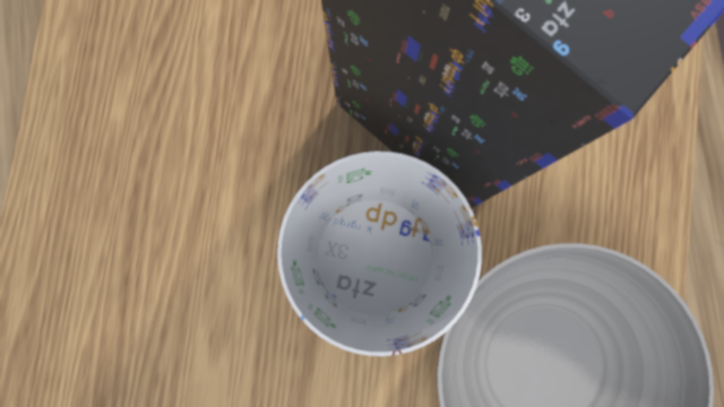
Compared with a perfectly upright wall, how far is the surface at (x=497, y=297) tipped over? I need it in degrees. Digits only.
43
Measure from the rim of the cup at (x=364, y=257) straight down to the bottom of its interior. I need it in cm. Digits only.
9.3
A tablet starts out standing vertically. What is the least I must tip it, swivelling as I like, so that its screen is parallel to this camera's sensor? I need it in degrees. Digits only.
84
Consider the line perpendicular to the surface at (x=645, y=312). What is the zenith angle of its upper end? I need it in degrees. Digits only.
56
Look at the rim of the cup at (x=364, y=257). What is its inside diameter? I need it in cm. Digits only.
8.1
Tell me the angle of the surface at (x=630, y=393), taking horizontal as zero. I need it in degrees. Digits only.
44
